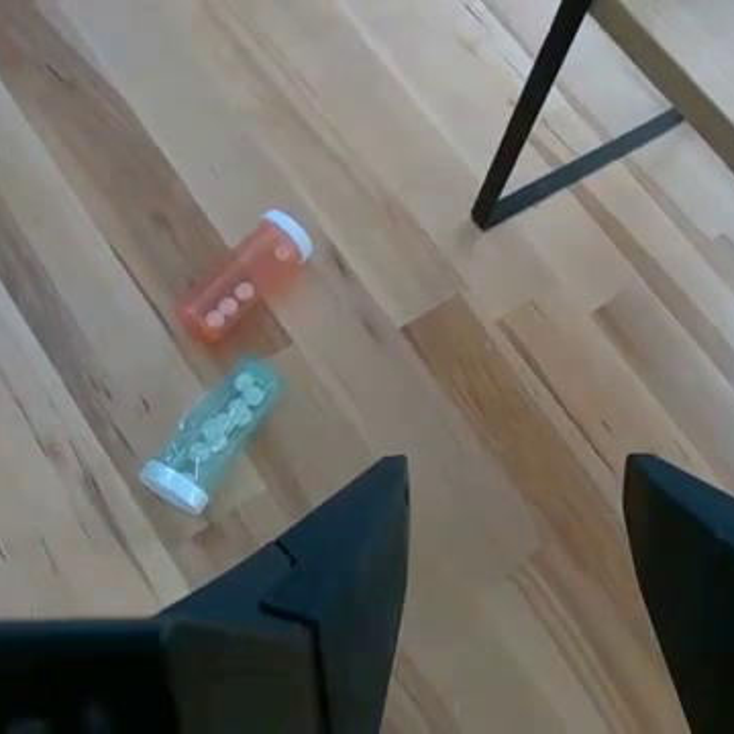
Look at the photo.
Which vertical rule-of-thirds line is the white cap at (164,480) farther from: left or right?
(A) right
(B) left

(A) right

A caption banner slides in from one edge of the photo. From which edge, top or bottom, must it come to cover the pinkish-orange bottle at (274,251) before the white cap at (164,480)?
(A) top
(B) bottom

(A) top

